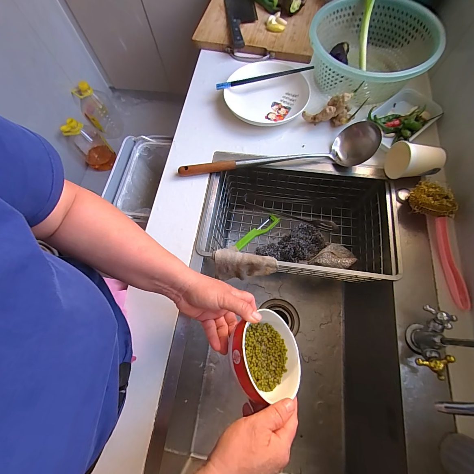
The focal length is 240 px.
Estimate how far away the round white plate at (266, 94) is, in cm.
57.6
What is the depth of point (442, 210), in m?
0.395
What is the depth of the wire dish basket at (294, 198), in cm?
52.8
